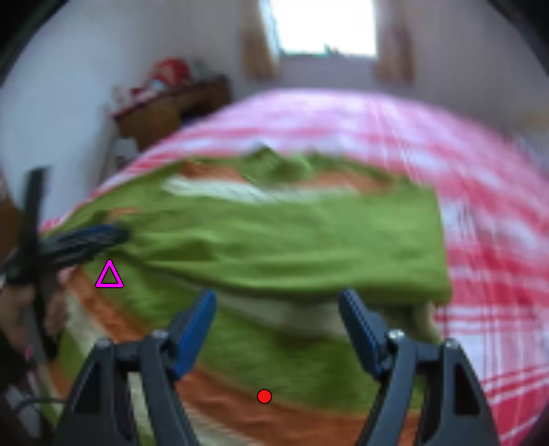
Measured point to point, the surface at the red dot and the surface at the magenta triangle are 203 millimeters apart.
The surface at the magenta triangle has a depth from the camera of 178 millimeters.
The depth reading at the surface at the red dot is 97 millimeters.
